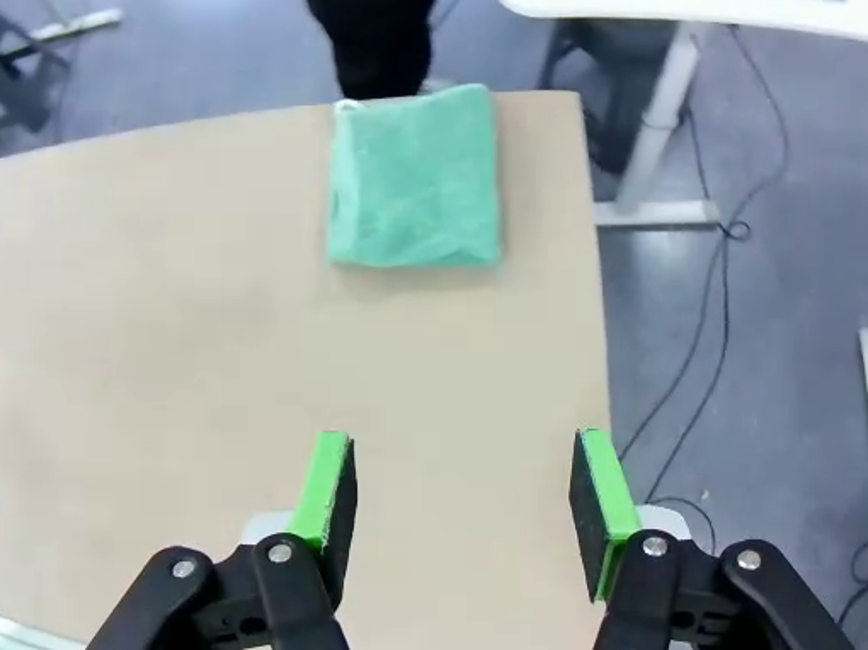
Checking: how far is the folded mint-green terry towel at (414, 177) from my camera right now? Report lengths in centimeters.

59.3 centimeters

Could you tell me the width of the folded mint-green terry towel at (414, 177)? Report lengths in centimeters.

16.7 centimeters

